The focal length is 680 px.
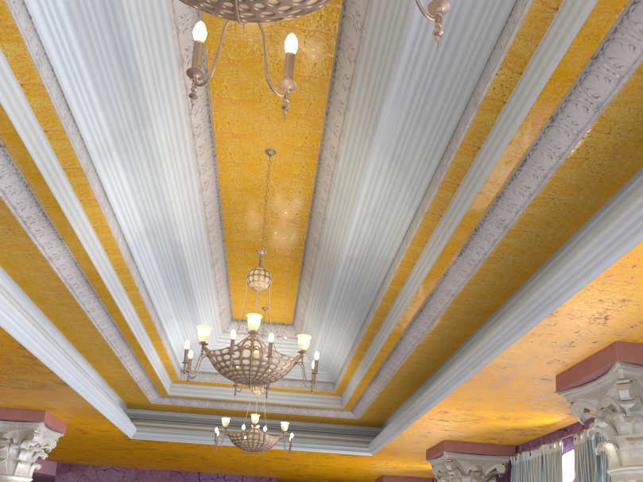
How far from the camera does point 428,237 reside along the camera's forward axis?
5.54m

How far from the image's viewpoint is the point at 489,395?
6.69 metres

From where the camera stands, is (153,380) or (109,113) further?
(153,380)

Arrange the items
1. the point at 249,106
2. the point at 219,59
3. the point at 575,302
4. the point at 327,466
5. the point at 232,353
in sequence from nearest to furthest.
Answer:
the point at 575,302, the point at 232,353, the point at 219,59, the point at 249,106, the point at 327,466

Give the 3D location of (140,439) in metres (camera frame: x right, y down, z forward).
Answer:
(-2.99, 3.22, 10.82)

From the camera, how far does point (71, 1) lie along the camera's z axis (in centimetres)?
409

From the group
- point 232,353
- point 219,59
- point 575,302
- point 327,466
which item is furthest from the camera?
point 327,466

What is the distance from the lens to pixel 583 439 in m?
7.15

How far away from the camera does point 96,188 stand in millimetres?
5363

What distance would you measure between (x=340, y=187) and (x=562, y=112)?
2.58m

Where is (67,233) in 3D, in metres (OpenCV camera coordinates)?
(-1.96, -0.04, 5.46)

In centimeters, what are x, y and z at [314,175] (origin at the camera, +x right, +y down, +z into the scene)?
(-6, -57, 649)

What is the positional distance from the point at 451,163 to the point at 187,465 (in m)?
11.3

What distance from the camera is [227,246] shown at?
7975 millimetres

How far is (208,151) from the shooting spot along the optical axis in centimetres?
613

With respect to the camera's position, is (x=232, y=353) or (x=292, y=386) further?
(x=292, y=386)

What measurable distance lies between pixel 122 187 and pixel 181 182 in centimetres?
52

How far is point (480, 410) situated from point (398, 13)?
4.67m

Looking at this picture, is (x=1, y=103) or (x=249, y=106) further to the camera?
(x=249, y=106)

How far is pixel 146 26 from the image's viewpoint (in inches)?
174

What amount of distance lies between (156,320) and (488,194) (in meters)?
4.90

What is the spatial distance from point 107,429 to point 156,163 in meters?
6.04

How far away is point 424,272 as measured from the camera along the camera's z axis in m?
5.72
